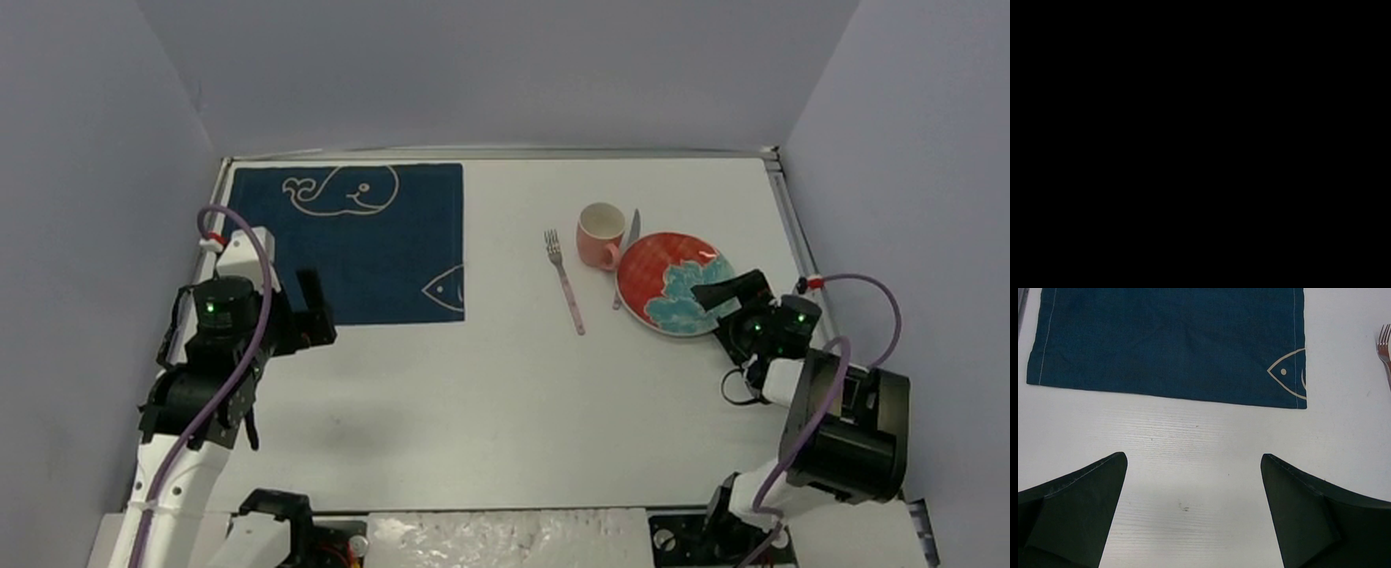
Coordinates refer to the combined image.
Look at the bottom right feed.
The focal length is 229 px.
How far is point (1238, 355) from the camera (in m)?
0.393
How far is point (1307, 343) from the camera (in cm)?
41.8
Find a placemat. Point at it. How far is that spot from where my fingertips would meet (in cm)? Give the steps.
Where the fingertips would meet: pixel (1193, 457), depth ≈ 14.9 cm
Placemat: pixel (1170, 340), depth ≈ 38.1 cm
Ahead = object depth - fingertip depth = 38.1 - 14.9 = 23.2 cm
Right of the fingertips ≈ -4.8 cm
Down from the fingertips ≈ -17.0 cm
Distance = √(ahead² + right² + down²) = √(23.2² + (-4.8)² + (-17.0)²) = 29.2 cm
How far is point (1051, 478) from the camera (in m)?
0.330
